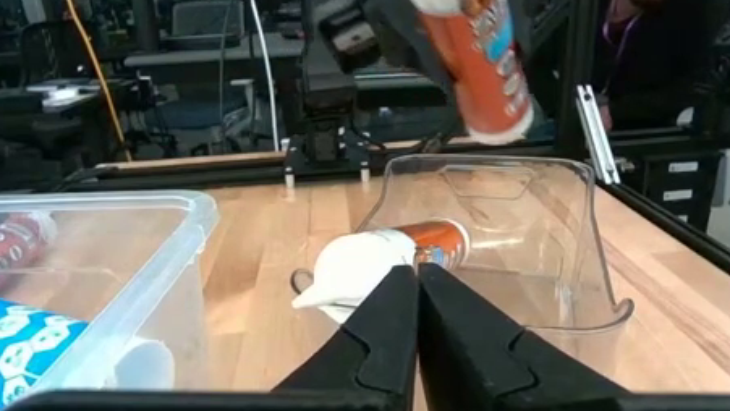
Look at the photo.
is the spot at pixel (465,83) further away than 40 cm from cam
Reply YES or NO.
NO
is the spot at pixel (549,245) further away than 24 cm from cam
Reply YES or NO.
YES
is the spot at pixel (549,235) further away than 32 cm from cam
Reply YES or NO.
YES
